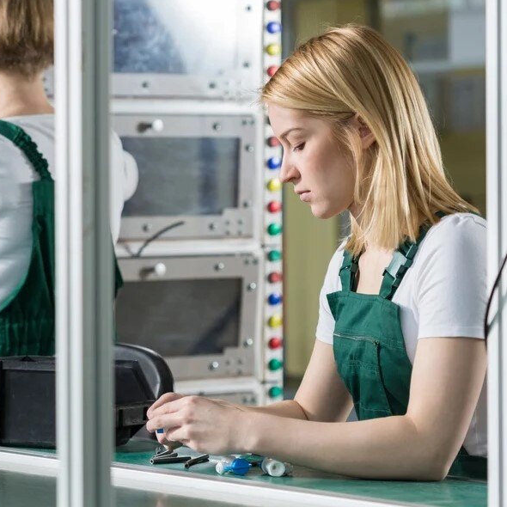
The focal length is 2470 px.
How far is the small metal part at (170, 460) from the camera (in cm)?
311.1
